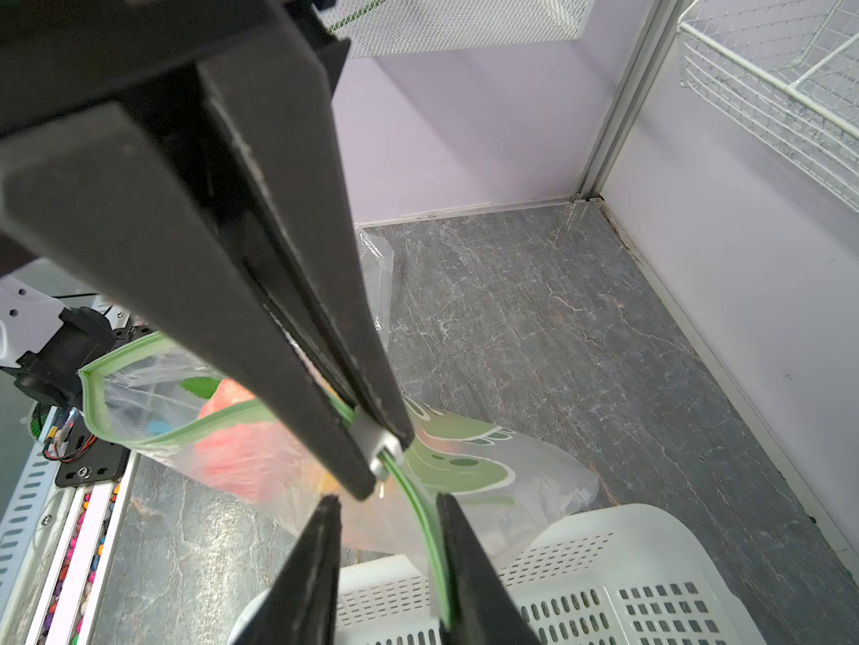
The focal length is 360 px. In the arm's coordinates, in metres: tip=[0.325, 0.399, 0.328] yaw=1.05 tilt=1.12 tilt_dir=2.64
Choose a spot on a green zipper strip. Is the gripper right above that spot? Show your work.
Green zipper strip: at (427, 536)
Spot straight below the gripper: (392, 578)
Gap right in the picture ≈ 0.010 m
Gap up in the picture ≈ -0.005 m, after correcting for the viewing angle (in raw pixels, the point is above the landing spot)
Picture right, in the arm's axes = (cos(yaw), sin(yaw)) = (cos(1.05), sin(1.05)) = (0.498, 0.867)
Picture up, in the arm's axes = (-sin(yaw), cos(yaw)) = (-0.867, 0.498)
Move = gap right · picture right + gap up · picture up = 0.010 · (0.498, 0.867) + (-0.005) · (-0.867, 0.498) = (0.009, 0.006) m
Target = tip + move = (0.325, 0.399) + (0.009, 0.006) = (0.334, 0.405) m
Length of the move = √(0.009² + 0.006²) = 0.011 m
Lined up (within 0.02 m)? 0.011 < 0.02, so yes
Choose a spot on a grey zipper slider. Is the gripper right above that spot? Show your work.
Grey zipper slider: at (376, 442)
Spot straight below the gripper: (392, 578)
Gap right in the picture ≈ -0.003 m
Gap up in the picture ≈ 0.012 m
Picture right, in the arm's axes = (cos(yaw), sin(yaw)) = (cos(1.05), sin(1.05)) = (0.498, 0.867)
Picture up, in the arm's axes = (-sin(yaw), cos(yaw)) = (-0.867, 0.498)
Move = gap right · picture right + gap up · picture up = -0.003 · (0.498, 0.867) + 0.012 · (-0.867, 0.498) = (-0.012, 0.003) m
Target = tip + move = (0.325, 0.399) + (-0.012, 0.003) = (0.313, 0.402) m
Length of the move = √((-0.012)² + 0.003²) = 0.012 m
Lined up (within 0.02 m)? 0.012 < 0.02, so yes
